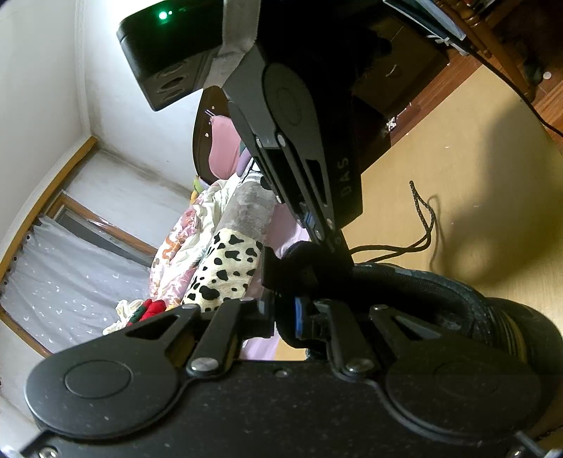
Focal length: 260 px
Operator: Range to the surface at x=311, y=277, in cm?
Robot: 14.5cm
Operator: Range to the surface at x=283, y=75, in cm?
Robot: 9.3cm
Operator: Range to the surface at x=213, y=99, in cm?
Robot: 164.5cm
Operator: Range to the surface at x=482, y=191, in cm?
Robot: 19.3cm
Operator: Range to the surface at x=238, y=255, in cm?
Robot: 62.8cm
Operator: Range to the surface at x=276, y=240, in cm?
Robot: 69.7cm
